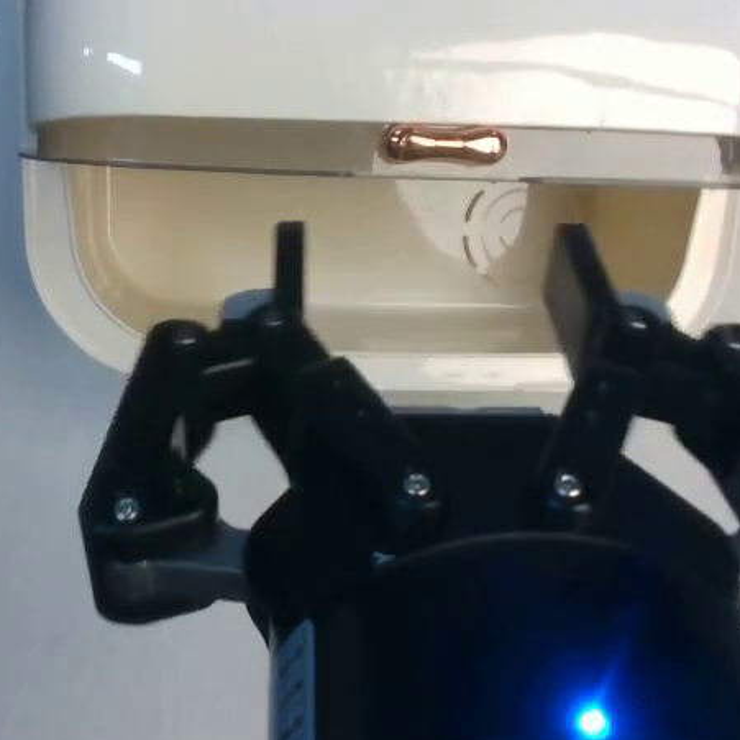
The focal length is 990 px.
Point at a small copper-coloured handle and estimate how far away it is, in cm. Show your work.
Pixel: (406, 143)
Opposite edges: (381, 143), (507, 145)
Size in the image = sqrt((507 - 381)^2 + (145 - 143)^2) = 126 px
Real size: about 4.5 cm
Depth = focal length * real size / size in the image = 990 * 4.5 / 126 = 35.4 cm
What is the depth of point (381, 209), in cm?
61.8
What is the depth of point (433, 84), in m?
0.35
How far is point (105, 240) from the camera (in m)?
0.61
